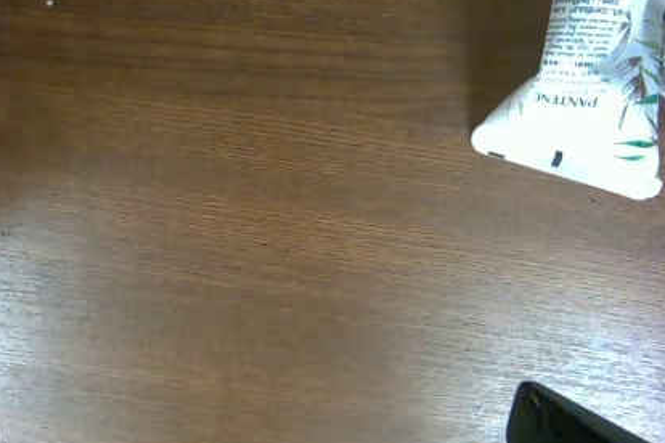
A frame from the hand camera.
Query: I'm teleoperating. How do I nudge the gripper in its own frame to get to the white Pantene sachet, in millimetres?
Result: right 126, up 19, forward 131
